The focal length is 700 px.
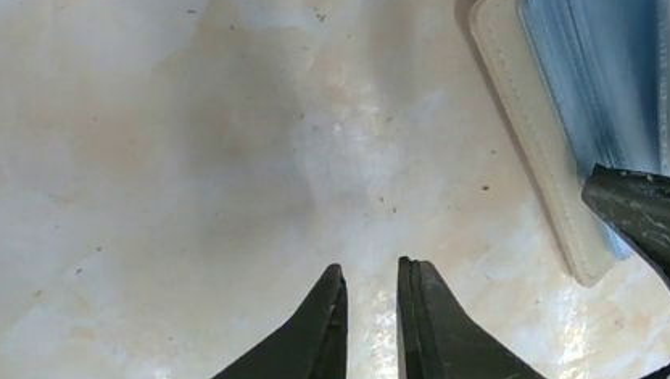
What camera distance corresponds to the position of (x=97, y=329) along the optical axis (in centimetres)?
15.8

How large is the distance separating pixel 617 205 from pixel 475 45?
0.053 meters

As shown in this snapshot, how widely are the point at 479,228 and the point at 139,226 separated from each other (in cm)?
9.1

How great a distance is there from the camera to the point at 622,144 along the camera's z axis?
0.589 feet

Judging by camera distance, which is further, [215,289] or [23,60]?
[215,289]

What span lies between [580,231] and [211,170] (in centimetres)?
11.5

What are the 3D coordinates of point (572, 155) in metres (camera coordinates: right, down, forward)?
(0.066, -0.009, 0.187)

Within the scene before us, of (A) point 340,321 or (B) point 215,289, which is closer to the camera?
(A) point 340,321

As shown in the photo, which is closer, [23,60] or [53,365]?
[23,60]

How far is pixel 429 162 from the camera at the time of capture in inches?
6.93

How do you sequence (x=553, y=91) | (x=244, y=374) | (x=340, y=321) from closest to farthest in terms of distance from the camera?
1. (x=244, y=374)
2. (x=340, y=321)
3. (x=553, y=91)

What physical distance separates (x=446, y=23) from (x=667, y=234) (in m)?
0.072

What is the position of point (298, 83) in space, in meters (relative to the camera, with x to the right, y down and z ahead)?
(-0.008, -0.023, 0.154)

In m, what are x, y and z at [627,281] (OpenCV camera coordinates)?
(0.098, 0.031, 0.226)

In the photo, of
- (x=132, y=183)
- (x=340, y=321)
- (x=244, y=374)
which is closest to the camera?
(x=244, y=374)

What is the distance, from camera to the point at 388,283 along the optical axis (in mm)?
186

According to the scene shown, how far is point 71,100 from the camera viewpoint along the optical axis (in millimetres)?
138

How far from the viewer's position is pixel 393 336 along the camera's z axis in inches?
7.64

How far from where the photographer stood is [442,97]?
170 millimetres

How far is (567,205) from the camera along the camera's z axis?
200 millimetres

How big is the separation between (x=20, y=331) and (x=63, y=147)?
42 millimetres

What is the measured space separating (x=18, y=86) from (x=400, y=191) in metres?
0.089

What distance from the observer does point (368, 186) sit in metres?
0.172
